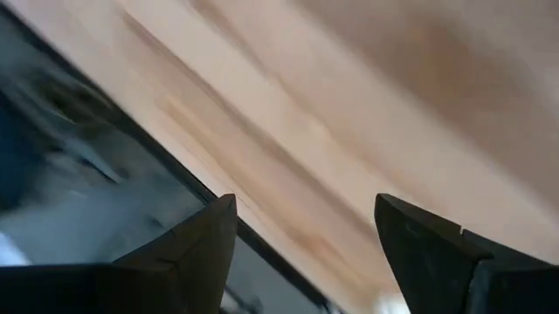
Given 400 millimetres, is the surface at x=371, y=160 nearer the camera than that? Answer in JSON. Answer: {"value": true}
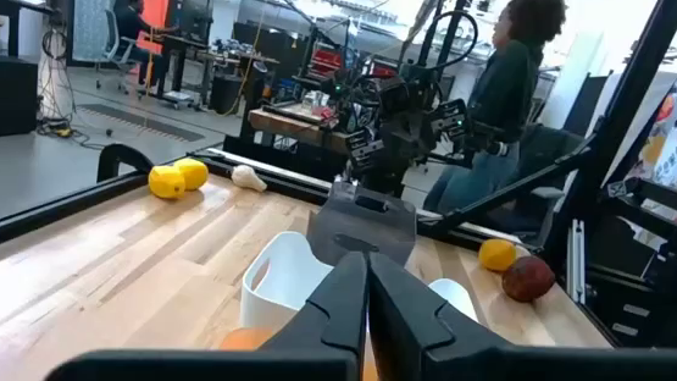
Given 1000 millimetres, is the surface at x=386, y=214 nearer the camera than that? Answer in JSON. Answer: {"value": true}
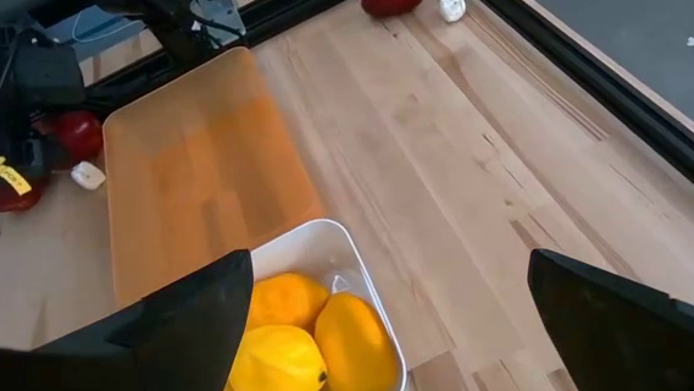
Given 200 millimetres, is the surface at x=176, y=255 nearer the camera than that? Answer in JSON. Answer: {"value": false}
